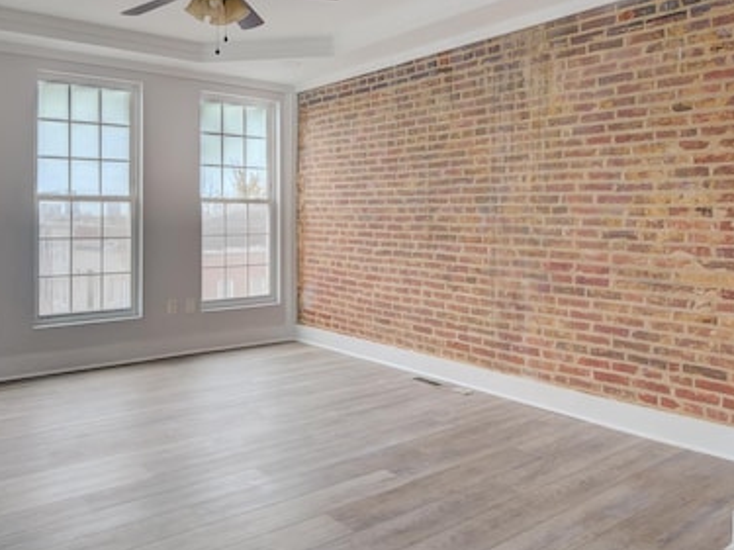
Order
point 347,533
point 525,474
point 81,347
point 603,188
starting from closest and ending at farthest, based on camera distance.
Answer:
point 347,533, point 525,474, point 603,188, point 81,347

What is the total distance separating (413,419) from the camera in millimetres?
3936

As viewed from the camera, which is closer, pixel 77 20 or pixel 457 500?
pixel 457 500

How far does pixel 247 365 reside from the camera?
17.0ft

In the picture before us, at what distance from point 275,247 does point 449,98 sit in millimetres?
2397

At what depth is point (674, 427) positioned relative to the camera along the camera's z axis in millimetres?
3625

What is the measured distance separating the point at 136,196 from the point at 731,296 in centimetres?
422

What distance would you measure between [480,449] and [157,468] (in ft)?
5.40

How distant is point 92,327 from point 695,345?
4161mm

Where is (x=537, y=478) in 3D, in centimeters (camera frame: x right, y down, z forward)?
(77, 93, 314)

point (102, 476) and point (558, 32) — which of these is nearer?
point (102, 476)

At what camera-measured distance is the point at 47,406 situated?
157 inches

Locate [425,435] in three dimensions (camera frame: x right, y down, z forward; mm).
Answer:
(308, 876, 3665)

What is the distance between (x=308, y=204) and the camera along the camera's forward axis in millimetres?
6072

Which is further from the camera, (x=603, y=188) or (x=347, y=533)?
(x=603, y=188)

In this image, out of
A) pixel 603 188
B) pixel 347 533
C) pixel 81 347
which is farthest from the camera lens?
pixel 81 347

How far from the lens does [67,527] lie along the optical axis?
8.14 ft

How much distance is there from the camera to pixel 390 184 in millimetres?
5168

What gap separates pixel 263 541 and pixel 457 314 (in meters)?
2.62

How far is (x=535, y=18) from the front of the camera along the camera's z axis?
401 centimetres

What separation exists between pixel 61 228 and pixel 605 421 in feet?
13.4

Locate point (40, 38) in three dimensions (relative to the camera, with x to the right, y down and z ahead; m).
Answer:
(-2.37, -1.72, 4.27)

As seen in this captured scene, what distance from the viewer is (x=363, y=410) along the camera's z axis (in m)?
4.10
